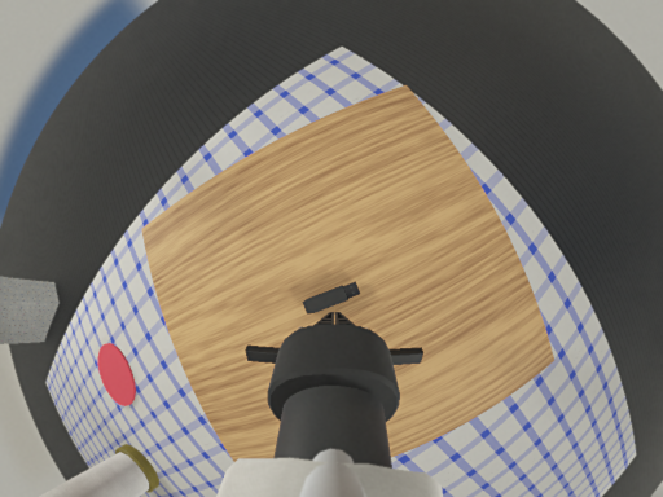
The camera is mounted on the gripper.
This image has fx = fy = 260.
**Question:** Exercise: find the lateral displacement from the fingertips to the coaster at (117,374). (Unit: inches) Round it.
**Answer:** 12 inches left

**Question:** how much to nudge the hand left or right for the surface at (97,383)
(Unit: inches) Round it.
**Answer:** 15 inches left

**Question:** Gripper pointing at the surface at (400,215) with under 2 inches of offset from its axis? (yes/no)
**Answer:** No

